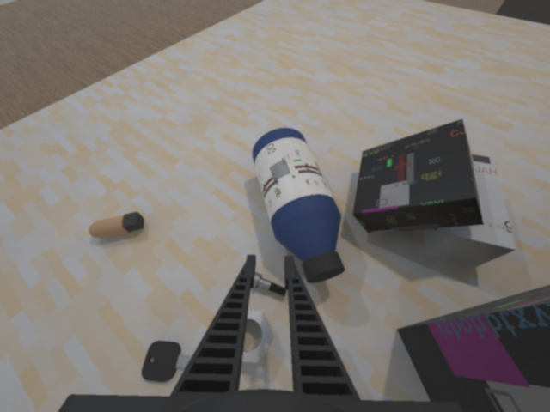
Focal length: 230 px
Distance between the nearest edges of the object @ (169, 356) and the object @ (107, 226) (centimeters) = 10.3
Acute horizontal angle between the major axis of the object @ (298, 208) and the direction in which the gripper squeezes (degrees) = 74
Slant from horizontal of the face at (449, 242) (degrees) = 90
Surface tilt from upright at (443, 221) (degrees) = 0
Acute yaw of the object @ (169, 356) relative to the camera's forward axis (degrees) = 82
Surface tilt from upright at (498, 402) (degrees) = 0
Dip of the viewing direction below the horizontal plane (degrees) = 58
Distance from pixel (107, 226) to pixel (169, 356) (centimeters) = 13.0
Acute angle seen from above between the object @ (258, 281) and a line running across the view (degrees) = 22
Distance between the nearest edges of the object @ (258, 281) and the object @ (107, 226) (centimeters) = 12.1
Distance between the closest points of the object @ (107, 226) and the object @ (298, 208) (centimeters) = 12.3
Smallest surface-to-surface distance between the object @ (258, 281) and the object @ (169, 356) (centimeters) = 5.9
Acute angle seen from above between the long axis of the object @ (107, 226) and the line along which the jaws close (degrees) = 14
